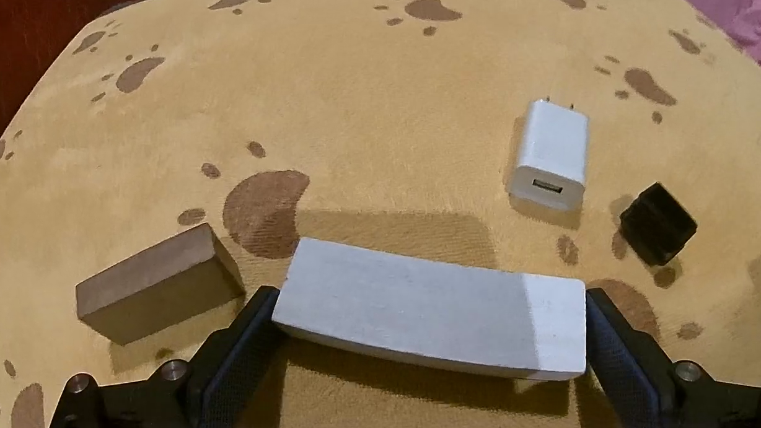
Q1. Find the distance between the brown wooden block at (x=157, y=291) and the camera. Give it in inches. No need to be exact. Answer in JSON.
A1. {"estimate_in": 4}

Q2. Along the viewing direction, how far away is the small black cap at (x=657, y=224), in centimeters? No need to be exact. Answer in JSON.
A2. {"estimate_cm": 13}

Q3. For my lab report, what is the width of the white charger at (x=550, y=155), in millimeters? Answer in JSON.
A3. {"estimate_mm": 29}

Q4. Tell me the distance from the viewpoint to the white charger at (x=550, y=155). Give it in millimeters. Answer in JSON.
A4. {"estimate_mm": 146}

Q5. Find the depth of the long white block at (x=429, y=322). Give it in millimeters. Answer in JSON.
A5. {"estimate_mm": 98}

